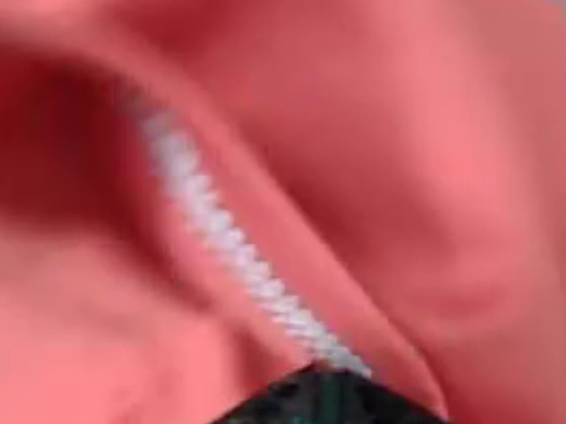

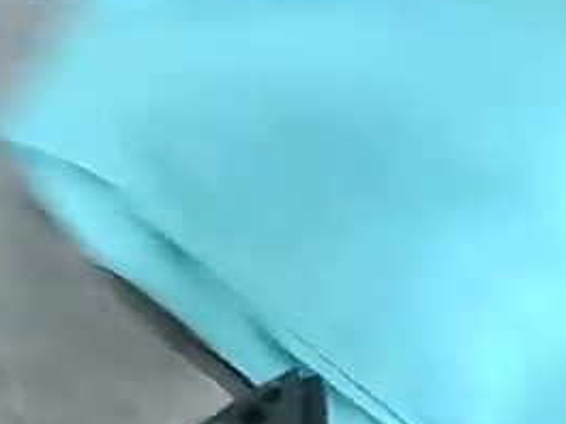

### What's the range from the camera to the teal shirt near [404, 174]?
approximately 24.4 centimeters

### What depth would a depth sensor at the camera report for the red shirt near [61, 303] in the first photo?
approximately 14.7 centimeters

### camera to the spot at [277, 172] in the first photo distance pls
approximately 13.8 centimeters

